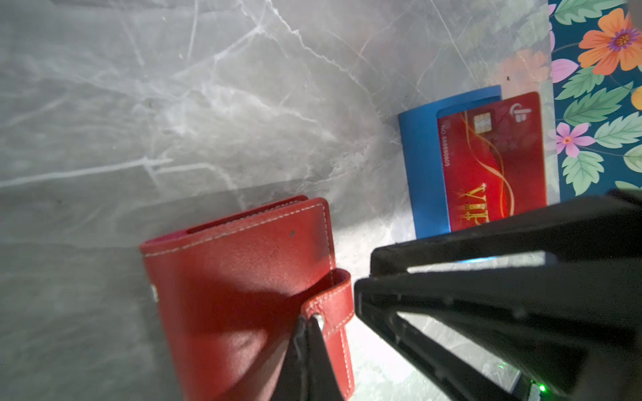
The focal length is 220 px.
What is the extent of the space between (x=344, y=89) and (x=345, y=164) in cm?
4.2

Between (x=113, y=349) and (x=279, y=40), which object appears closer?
(x=113, y=349)

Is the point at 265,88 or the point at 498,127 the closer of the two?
the point at 265,88

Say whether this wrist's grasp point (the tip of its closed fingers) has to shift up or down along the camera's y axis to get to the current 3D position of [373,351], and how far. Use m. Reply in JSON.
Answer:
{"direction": "down", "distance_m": 0.044}

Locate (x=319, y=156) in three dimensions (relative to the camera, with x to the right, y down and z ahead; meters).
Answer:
(0.003, -0.022, 0.123)

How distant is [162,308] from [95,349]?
0.091 ft

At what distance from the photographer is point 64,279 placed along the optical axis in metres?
0.07

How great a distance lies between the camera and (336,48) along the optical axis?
129 millimetres

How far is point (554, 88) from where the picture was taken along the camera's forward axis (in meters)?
0.42

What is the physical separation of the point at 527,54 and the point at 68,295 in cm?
49.4

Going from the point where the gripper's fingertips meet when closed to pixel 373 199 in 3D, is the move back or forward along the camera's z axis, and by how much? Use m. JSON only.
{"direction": "forward", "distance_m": 0.051}

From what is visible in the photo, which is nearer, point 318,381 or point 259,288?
point 318,381

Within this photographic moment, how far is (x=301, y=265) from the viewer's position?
0.10m

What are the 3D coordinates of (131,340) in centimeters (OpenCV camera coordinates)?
(-6.6, 4.7, 8.0)

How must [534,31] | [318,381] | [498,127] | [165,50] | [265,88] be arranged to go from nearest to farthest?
[318,381], [165,50], [265,88], [498,127], [534,31]

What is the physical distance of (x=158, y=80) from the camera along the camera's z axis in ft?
0.28

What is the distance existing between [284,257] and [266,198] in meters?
0.03

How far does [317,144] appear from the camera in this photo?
0.401ft

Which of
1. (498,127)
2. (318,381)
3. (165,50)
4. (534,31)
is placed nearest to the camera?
(318,381)

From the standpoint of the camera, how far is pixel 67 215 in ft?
0.24

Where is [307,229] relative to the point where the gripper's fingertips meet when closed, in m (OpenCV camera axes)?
(-0.003, -0.039, 0.004)

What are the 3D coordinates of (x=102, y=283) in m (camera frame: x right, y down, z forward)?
(-0.072, 0.026, 0.076)

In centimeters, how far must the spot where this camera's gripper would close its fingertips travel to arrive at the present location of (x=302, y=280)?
1.8

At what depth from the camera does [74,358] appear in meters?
0.07

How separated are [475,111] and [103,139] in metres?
0.19

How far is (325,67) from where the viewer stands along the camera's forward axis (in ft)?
0.41

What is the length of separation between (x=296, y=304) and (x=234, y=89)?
9.2cm
